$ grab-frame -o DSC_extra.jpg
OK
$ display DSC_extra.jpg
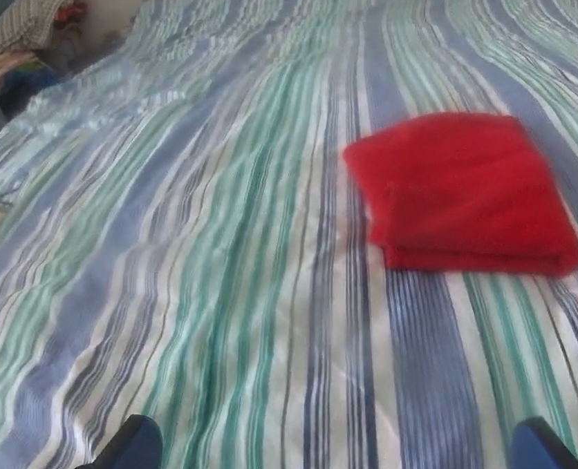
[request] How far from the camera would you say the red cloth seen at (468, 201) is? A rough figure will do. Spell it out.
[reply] thirty-seven centimetres
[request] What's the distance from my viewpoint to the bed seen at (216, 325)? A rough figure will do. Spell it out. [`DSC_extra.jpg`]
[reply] thirty-three centimetres
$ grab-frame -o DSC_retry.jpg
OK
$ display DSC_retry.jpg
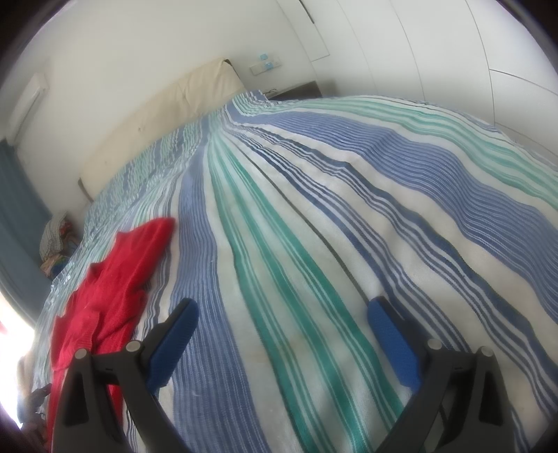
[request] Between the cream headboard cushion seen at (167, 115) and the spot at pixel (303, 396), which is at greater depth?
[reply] the cream headboard cushion seen at (167, 115)
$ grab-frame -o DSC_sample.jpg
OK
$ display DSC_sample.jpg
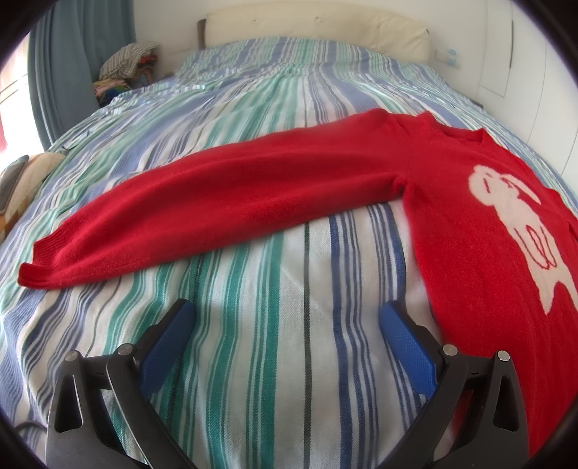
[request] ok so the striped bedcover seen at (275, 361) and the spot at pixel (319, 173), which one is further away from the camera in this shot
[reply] the spot at pixel (319, 173)
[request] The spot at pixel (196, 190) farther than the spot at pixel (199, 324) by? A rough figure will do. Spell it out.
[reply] five centimetres
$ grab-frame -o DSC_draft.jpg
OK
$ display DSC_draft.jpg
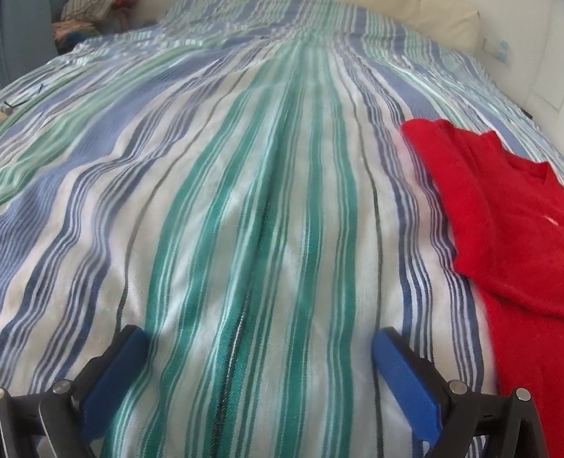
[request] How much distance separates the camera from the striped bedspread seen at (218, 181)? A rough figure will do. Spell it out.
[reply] fourteen centimetres
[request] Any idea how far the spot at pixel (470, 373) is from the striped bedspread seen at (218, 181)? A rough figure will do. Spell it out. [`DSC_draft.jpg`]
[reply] fifteen centimetres
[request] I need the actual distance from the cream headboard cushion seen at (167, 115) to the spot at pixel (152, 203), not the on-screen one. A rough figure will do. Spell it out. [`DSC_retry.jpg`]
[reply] one hundred thirty-three centimetres
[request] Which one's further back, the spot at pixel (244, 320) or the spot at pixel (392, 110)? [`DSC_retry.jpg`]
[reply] the spot at pixel (392, 110)
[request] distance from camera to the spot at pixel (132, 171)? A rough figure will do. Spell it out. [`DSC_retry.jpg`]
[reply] one hundred twenty-one centimetres
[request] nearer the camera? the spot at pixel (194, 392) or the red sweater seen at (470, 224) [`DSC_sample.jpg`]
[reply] the spot at pixel (194, 392)
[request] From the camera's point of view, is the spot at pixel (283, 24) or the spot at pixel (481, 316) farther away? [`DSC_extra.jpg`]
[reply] the spot at pixel (283, 24)
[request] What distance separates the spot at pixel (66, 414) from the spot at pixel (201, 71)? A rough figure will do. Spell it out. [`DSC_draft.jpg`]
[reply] thirty-six centimetres
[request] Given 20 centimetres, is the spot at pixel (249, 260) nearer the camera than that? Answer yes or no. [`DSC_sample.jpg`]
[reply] yes
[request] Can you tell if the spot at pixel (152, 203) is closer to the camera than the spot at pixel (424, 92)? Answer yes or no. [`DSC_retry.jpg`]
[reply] yes
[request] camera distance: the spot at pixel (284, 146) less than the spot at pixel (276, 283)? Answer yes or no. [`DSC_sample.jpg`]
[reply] no
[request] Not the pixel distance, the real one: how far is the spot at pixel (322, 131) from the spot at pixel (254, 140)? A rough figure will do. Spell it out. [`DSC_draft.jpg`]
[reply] six centimetres
